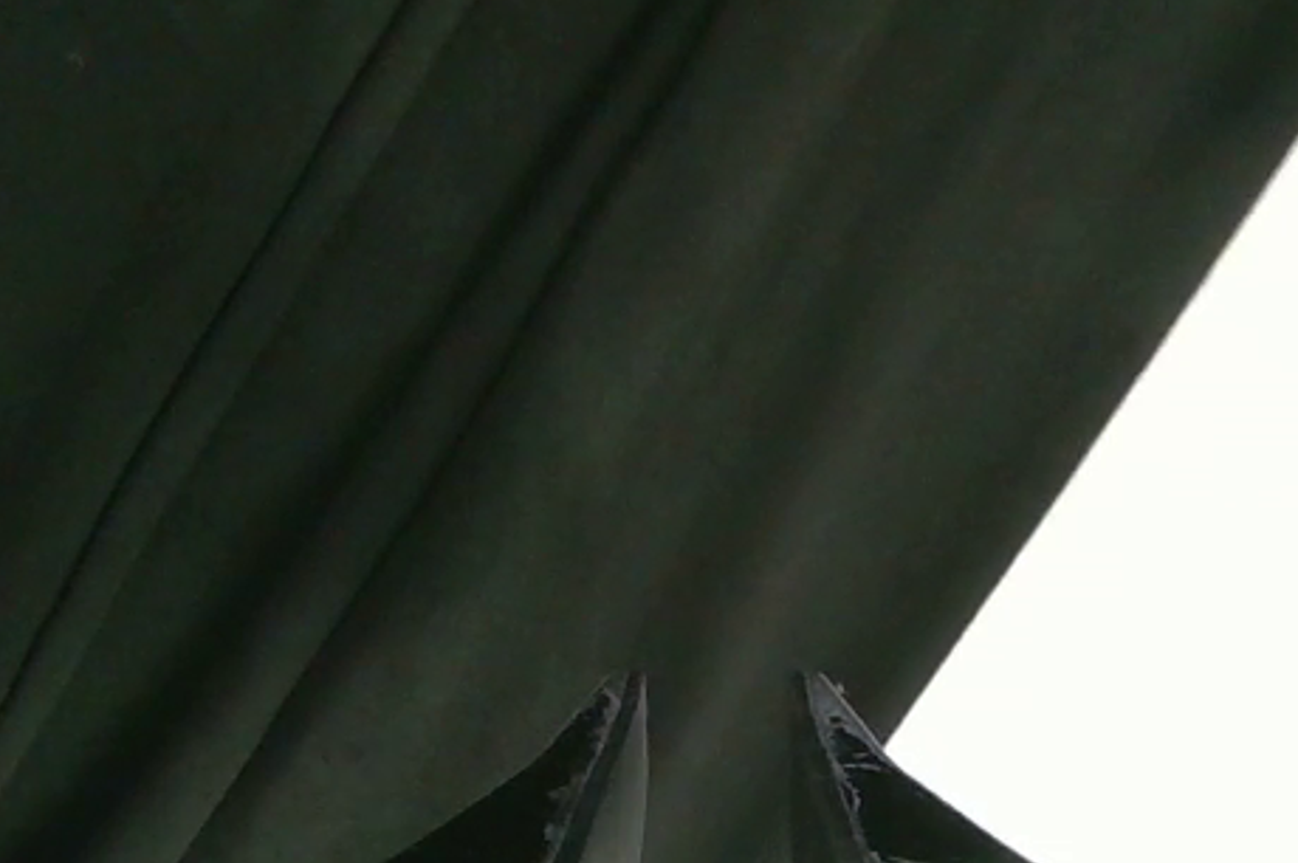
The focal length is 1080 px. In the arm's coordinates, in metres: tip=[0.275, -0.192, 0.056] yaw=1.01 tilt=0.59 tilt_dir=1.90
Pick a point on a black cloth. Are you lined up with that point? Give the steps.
Black cloth: pixel (393, 305)
Going straight down, the gripper lands at: (593, 536)
Offset right in the picture ≈ -0.029 m
Offset up in the picture ≈ 0.044 m
Picture right, in the arm's axes = (cos(yaw), sin(yaw)) = (cos(1.01), sin(1.01)) = (0.532, 0.847)
Picture up, in the arm's axes = (-sin(yaw), cos(yaw)) = (-0.847, 0.532)
Move = offset right × picture right + offset up × picture up = -0.029 × (0.532, 0.847) + 0.044 × (-0.847, 0.532) = (-0.053, -0.001) m
Goal = tip + move = (0.275, -0.192) + (-0.053, -0.001) = (0.222, -0.193) m
Length of the move = √((-0.053)² + (-0.001)²) = 0.053 m
Lined up (within 0.02 m)? 0.053 ≥ 0.02, so no
